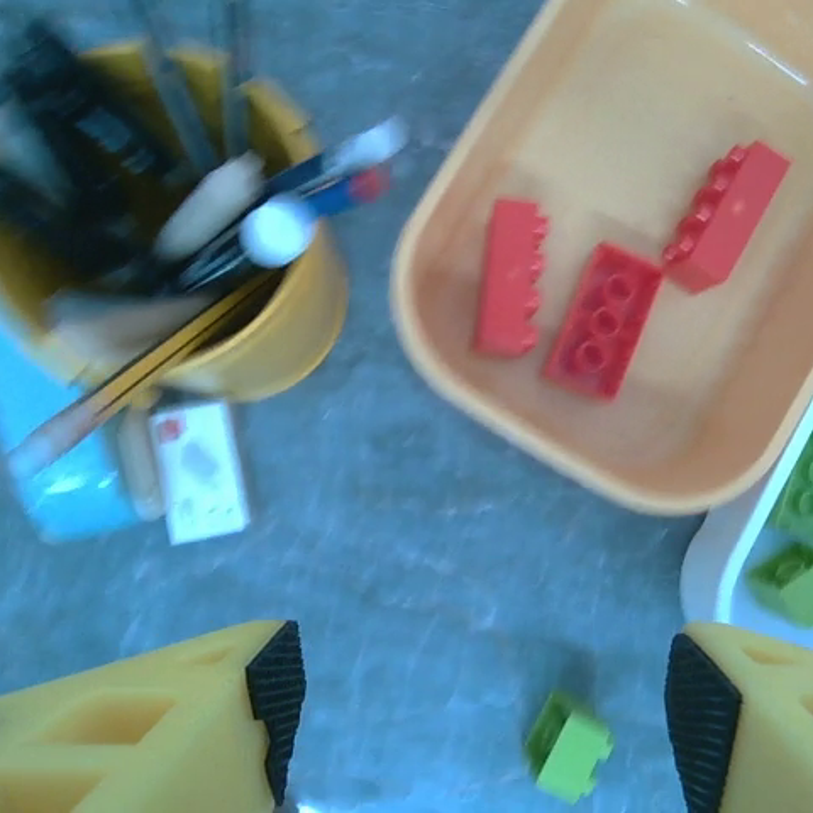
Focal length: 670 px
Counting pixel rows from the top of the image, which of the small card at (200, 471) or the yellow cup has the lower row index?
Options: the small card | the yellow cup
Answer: the yellow cup
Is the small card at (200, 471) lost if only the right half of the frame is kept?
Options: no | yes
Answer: yes
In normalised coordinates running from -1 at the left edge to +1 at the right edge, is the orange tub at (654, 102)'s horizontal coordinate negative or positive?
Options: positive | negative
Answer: positive
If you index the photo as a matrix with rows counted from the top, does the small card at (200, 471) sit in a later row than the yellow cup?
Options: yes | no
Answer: yes
